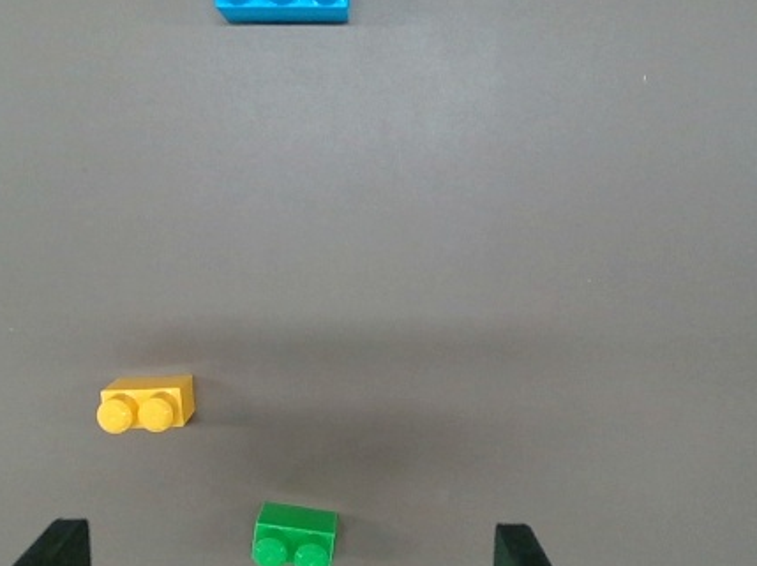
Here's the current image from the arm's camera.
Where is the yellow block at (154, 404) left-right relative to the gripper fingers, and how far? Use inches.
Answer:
That's 5.0 in left.
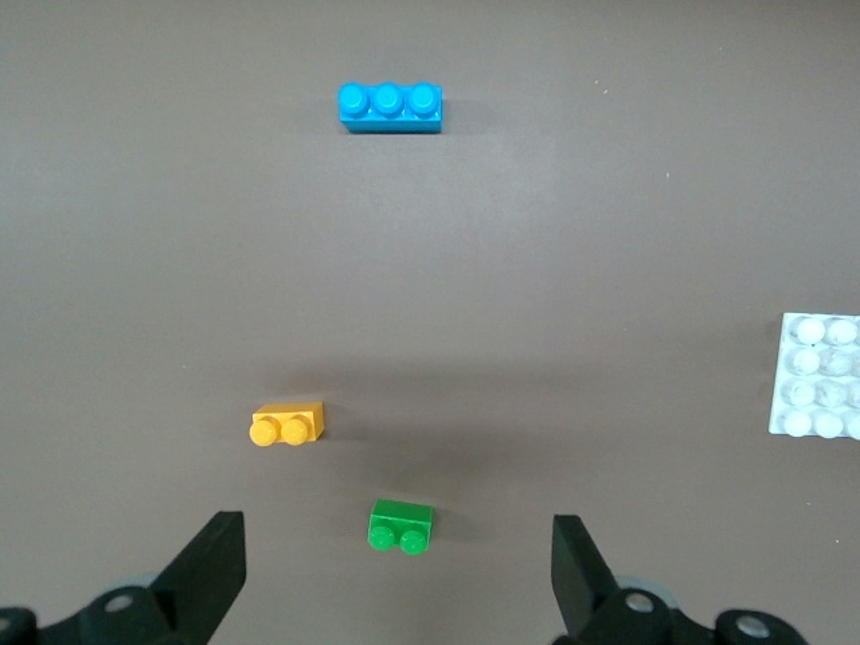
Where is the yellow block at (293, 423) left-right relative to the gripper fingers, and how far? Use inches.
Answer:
That's 5.0 in left.
